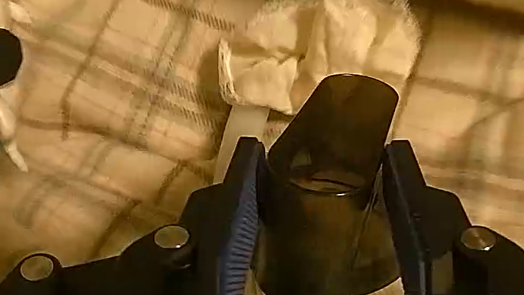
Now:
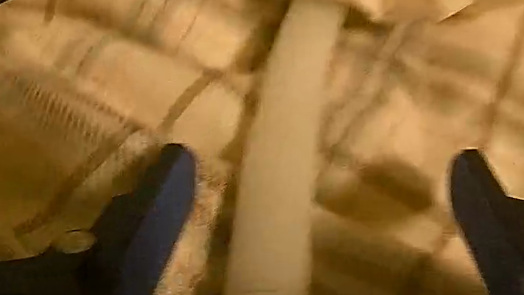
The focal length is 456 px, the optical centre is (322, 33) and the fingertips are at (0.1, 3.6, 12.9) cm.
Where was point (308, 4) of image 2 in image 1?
[240, 111]
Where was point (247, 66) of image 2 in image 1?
[208, 155]
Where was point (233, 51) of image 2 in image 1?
[198, 146]
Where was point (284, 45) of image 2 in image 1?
[228, 139]
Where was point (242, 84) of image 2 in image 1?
[205, 168]
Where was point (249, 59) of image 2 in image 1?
[209, 150]
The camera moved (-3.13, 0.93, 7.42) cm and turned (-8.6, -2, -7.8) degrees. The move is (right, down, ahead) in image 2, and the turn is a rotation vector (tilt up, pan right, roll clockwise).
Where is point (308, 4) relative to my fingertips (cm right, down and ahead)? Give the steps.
Same point in image 1: (240, 111)
Lens distortion: small
Without the rotation = (240, 111) rotated by (8.6, 2, 7.8) degrees = (252, 31)
Disparity in x = 252 - 308 = -56 px
Pixels from centre = 252 - 322 = -70 px
Depth = (focal length · move right - pixels from centre · move ahead) / disparity = (456 · (-3.13) - (-70) · 7.42) / (-56) = (-1427.28 - (-519.4)) / (-56) = -907.88 / (-56) = 16.2 cm
Right of the camera = (x - centre x) · depth / focal length = (308 - 322) · 16.2 / 456 = -0.5 cm
Down from the camera = (y - centre y) · depth / focal length = (4 - 33) · 16.2 / 456 = -1.0 cm
Offset = (right, down, depth) - fingertips = (-0.5, -1.0, 16.2) - (0.1, 3.6, 12.9) = (-0.6, -4.6, 3.3) cm
If I closed now, would that point be between the fingertips? no
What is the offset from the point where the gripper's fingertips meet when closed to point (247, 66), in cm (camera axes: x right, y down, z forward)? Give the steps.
Same point in image 1: (208, 155)
Lens distortion: too large to triangulate
Estimated depth ≈ 15.3 cm
Right of the camera = (x - centre x) · depth / focal length = (247 - 322) · 15.3 / 456 = -2.5 cm
Down from the camera = (y - centre y) · depth / focal length = (66 - 33) · 15.3 / 456 = 1.1 cm
Offset = (right, down, depth) - fingertips = (-2.5, 1.1, 15.3) - (0.1, 3.6, 12.9) = (-2.6, -2.5, 2.4) cm
If I closed now, would that point be between the fingertips? no
